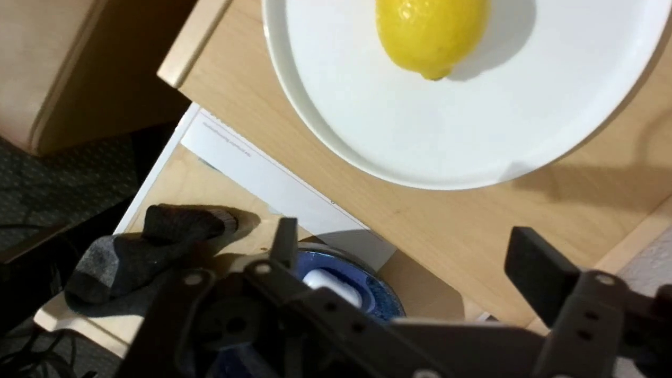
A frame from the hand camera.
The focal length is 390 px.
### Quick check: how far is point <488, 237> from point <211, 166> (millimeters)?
250 millimeters.

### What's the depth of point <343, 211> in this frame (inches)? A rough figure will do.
14 inches.

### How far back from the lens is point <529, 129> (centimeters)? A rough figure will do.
29 centimeters.

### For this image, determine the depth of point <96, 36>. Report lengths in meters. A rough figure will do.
0.33 meters.

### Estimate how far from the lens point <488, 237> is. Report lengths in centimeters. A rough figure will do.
33 centimeters.

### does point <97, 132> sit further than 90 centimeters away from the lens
No.

